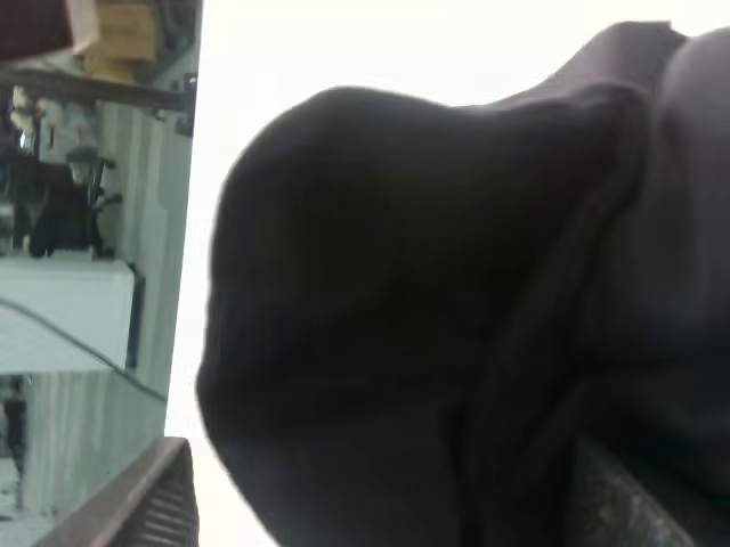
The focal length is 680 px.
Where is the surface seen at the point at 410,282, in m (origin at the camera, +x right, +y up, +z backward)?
(0.008, 0.000, -0.111)

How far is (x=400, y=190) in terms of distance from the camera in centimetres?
11.0

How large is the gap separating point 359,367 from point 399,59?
27.3 centimetres

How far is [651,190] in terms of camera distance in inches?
4.29

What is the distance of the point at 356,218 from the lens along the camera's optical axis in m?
0.109

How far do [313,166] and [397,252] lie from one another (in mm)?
19

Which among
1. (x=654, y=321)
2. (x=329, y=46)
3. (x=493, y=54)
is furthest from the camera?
(x=329, y=46)

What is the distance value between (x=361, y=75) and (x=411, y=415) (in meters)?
0.304

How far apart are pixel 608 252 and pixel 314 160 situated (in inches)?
1.94

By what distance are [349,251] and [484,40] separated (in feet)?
0.714

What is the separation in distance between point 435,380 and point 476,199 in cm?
3.0

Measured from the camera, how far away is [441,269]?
111 mm

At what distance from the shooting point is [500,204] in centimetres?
11.0

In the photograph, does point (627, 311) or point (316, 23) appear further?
point (316, 23)

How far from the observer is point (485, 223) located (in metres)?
0.110

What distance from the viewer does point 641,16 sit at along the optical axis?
229 millimetres

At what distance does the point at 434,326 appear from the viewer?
111 mm

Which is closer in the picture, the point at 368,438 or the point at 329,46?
the point at 368,438

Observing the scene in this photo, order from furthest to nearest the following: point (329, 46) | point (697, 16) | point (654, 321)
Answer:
point (329, 46), point (697, 16), point (654, 321)

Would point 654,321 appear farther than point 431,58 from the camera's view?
No

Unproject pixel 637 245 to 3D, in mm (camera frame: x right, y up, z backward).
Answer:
(43, 5, -109)

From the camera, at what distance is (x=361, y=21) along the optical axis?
1.269 ft

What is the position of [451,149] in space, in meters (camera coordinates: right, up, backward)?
(0.014, 0.021, -0.110)
